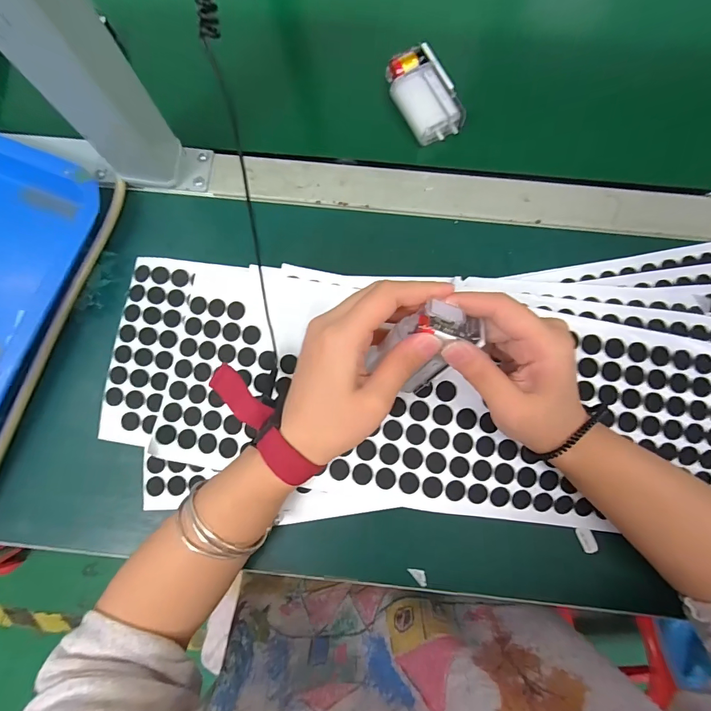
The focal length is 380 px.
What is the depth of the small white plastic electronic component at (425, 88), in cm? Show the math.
Opposite edges: (399, 53), (448, 136)
Actual size ~ 8.3 cm
Size in the image = sqrt((448 - 399)**2 + (136 - 53)**2) = 96 px
Distance from the camera = focal length * actual size / size in the image = 380 * 8.3 / 96 = 32.9 cm
